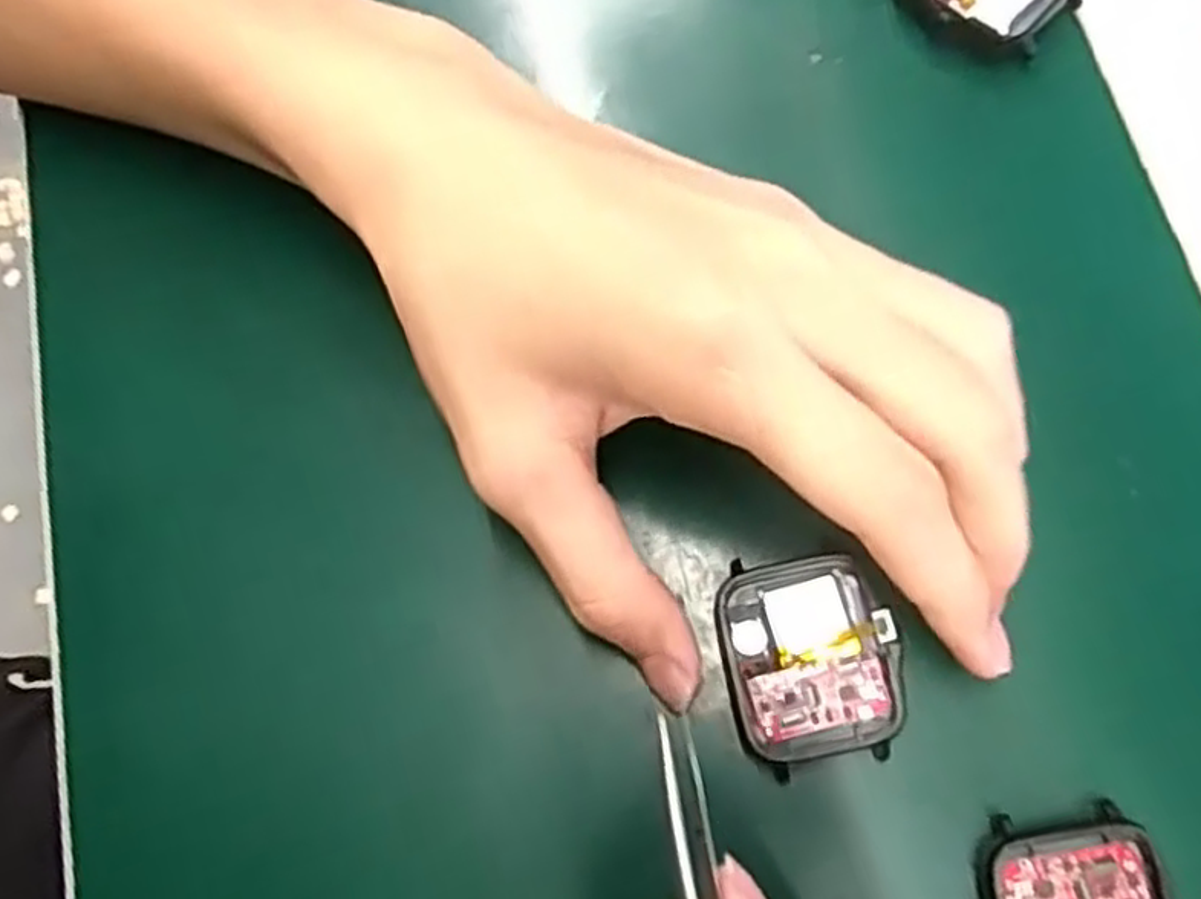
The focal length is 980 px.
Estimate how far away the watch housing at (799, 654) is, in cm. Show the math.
Endpoints: (786, 562), (786, 780)
Actual span ≈ 5.0 cm
Span in the image = 780 - 562 = 218 px
Depth = focal length * actual span / span in the image = 980 * 5.0 / 218 = 22.5 cm
